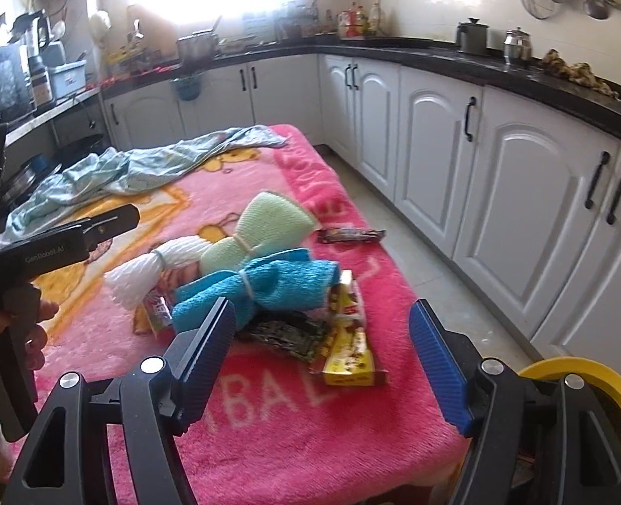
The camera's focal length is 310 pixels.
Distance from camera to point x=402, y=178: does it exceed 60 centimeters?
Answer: yes
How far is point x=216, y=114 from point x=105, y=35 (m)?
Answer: Looks like 1.088 meters.
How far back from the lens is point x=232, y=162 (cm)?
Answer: Estimated at 60.5 centimeters.
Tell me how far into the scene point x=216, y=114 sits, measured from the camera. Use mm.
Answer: 1544 millimeters from the camera.
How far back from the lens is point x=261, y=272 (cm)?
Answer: Maybe 27.3 centimeters.
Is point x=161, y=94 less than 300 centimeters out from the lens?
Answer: yes
